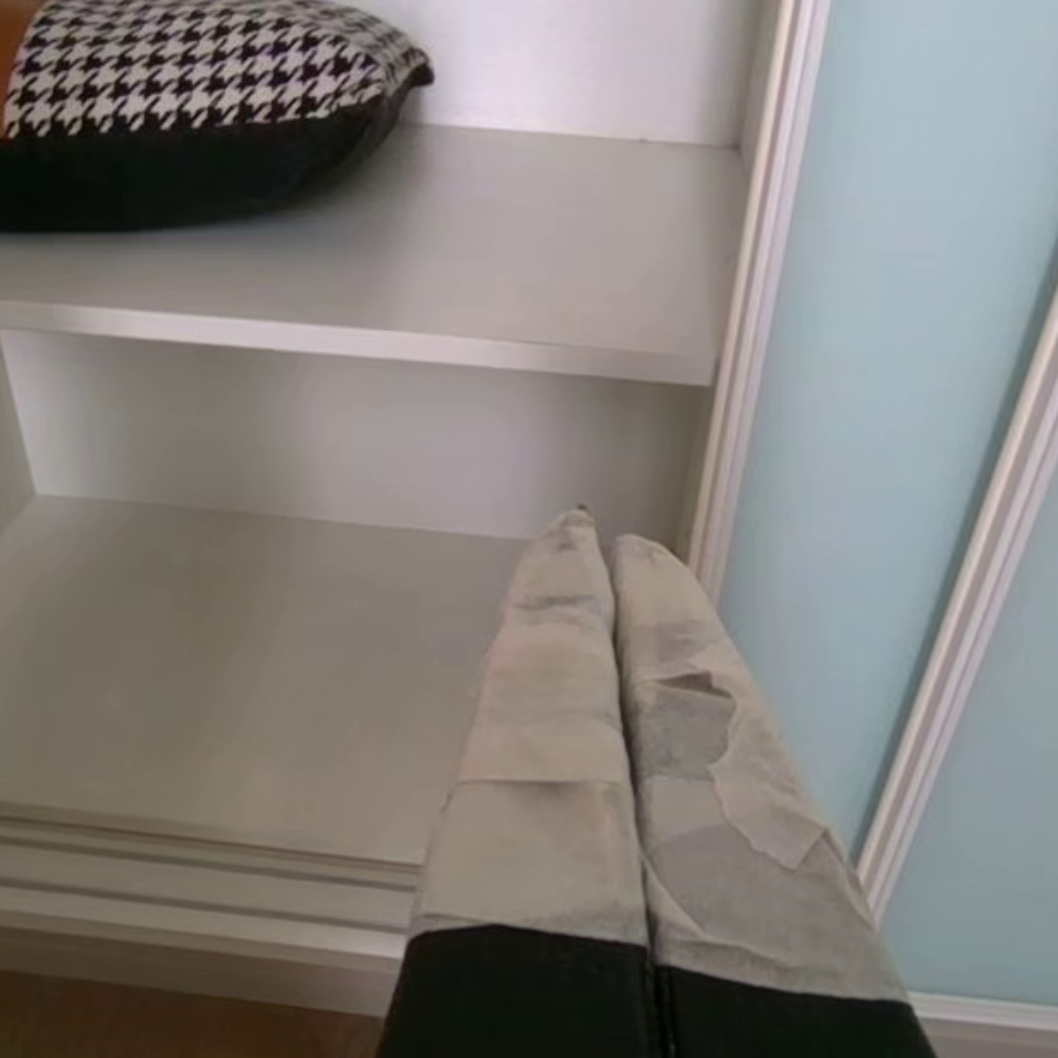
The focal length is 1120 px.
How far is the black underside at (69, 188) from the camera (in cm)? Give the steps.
Real span ≈ 6.2 cm
Edges: (66, 135), (73, 231)
Span in pixels = √((73 − 66)² + (231 − 135)²) = 96 px
Depth = focal length × real span / span in pixels = 1120 × 6.2 / 96 = 72.3 cm
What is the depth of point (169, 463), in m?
1.322
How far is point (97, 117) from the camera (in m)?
0.689
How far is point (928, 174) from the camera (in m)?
0.540
